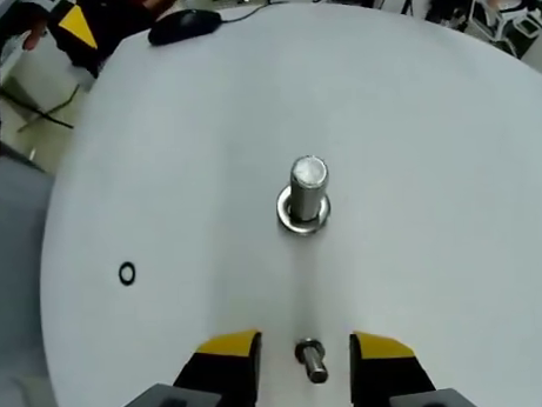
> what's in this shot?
A gripper is over a white table holding two metal bolt-like parts and a small ring, with a computer mouse near the far edge.
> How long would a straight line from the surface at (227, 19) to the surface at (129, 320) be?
The surface at (129, 320) lies at a distance from the surface at (227, 19) of about 37.8 cm.
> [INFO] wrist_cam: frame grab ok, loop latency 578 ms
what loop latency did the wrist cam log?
The logged loop latency was 578 ms.
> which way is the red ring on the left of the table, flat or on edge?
The ring on the left is black, not red, and it's lying flat.
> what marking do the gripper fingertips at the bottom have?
Yellow patches on black
